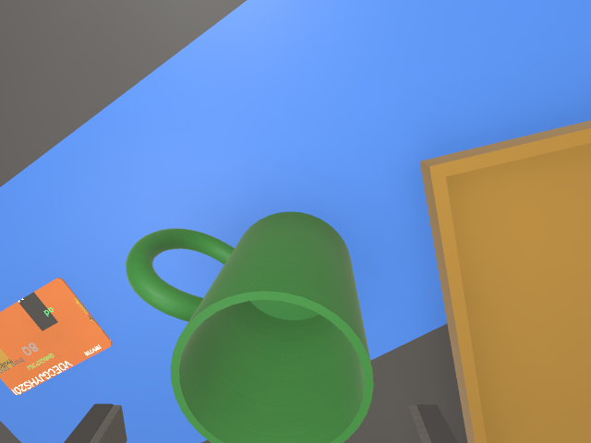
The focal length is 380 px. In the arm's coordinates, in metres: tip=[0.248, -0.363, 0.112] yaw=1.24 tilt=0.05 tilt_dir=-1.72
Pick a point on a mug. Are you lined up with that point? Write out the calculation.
Mug: pixel (265, 343)
Spot straight below the gripper: (294, 257)
Error right in the picture ≈ -0.014 m
Error up in the picture ≈ -0.036 m
Picture right, in the arm's axes = (cos(yaw), sin(yaw)) = (cos(1.24), sin(1.24)) = (0.325, 0.946)
Picture up, in the arm's axes = (-sin(yaw), cos(yaw)) = (-0.946, 0.325)
Move = error right × picture right + error up × picture up = -0.014 × (0.325, 0.946) + (-0.036) × (-0.946, 0.325) = (0.030, -0.025) m
Target = tip + move = (0.248, -0.363) + (0.030, -0.025) = (0.278, -0.388) m
Length of the move = √(0.030² + (-0.025)²) = 0.039 m
Lined up (within 0.02 m)? 0.039 ≥ 0.02, so no
